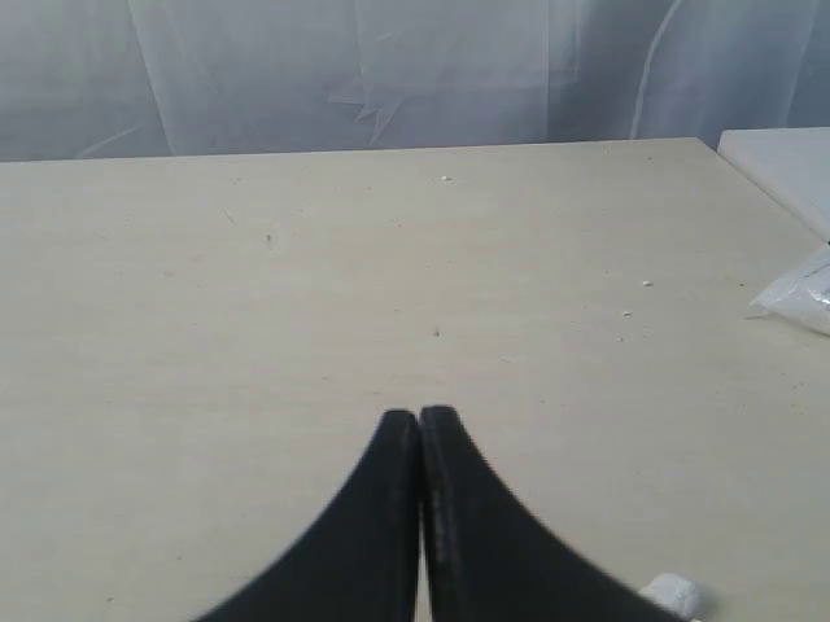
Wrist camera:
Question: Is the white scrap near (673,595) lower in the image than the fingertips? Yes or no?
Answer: yes

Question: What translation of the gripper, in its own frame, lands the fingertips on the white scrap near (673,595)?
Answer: 10.5 centimeters right, 13.6 centimeters down and 10.0 centimeters forward

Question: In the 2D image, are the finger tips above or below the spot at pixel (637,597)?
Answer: above

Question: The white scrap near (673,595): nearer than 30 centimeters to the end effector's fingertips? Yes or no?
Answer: yes

